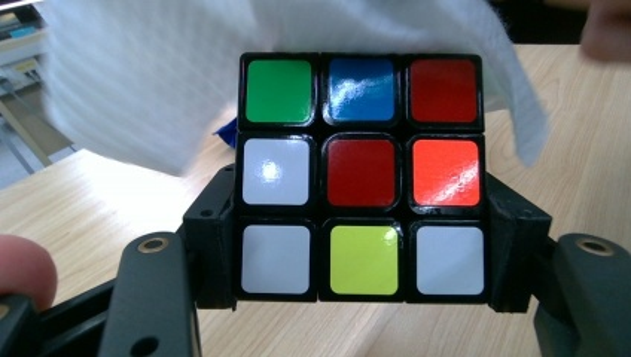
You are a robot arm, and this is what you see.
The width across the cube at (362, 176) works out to 63 millimetres.
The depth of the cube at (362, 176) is 83 millimetres.
